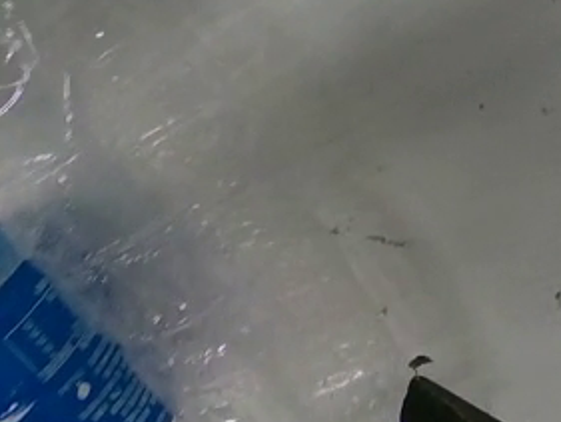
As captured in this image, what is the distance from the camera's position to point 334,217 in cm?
23.1

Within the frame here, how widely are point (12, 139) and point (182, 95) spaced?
2.07 inches

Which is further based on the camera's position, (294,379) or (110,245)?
(294,379)

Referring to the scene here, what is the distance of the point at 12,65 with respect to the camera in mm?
212

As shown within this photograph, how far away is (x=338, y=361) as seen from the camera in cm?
26.0

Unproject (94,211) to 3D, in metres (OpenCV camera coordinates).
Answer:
(-0.056, 0.000, 0.234)

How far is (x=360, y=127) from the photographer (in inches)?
8.52

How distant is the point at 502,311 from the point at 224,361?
9.1 cm

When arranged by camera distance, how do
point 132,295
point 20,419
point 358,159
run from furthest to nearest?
point 132,295, point 358,159, point 20,419

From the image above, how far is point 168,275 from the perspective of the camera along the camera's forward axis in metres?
0.245

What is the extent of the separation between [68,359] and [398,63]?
0.114 meters

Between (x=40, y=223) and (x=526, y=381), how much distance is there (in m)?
0.164

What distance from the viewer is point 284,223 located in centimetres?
23.3

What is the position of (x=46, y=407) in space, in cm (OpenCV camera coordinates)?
(-6.2, 5.2, 19.8)

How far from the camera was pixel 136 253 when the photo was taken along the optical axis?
241mm

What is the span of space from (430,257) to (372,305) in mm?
24

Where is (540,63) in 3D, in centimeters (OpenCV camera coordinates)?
(6.3, -3.6, 20.5)

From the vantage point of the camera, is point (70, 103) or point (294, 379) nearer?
point (70, 103)

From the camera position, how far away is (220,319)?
25.3cm

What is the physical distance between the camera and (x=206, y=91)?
213mm

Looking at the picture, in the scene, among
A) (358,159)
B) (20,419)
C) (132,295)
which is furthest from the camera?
(132,295)

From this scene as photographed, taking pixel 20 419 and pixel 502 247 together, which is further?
pixel 502 247
